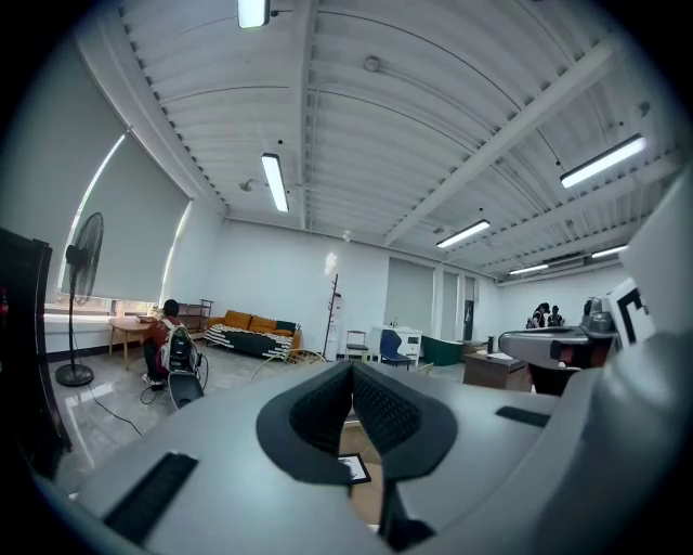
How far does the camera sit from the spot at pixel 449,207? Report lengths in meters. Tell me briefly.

Somewhere near 2.30 m.

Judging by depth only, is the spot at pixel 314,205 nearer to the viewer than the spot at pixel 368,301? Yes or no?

yes

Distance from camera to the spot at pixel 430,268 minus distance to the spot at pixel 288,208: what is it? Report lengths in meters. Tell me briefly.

It's 1.79 m farther away.

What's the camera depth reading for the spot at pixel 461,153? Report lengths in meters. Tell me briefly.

1.35 m from the camera.

